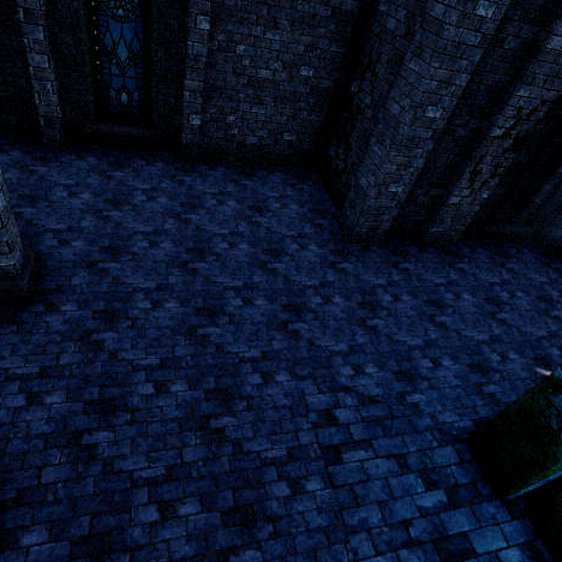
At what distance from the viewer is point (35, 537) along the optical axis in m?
3.62

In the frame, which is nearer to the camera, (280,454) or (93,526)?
(93,526)

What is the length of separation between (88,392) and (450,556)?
4781mm

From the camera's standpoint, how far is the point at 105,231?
275 inches

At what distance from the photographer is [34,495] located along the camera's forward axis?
12.7 ft

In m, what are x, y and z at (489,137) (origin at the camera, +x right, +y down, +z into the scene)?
(3.93, -2.71, 7.52)

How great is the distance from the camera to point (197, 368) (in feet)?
17.8

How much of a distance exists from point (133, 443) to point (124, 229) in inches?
162

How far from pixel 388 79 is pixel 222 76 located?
354 centimetres

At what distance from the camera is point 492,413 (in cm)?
613

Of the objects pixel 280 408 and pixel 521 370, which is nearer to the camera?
pixel 280 408

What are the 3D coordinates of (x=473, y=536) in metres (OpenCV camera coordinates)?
(2.32, 3.10, 4.72)

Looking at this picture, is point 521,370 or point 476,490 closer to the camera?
point 476,490

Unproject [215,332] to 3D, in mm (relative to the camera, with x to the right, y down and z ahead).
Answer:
(-1036, 801, 5946)

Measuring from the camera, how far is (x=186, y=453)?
4.54 m

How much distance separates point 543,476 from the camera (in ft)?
15.0

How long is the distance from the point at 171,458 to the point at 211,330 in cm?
200

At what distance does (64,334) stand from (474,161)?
7.99 metres

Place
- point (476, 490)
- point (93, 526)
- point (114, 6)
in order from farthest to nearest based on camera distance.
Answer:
point (114, 6), point (476, 490), point (93, 526)

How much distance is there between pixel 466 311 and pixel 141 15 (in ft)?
29.0

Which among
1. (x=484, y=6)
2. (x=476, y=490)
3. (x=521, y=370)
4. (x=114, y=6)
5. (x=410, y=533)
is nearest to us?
(x=410, y=533)

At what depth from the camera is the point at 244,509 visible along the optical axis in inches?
168

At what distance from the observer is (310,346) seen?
6.21 meters
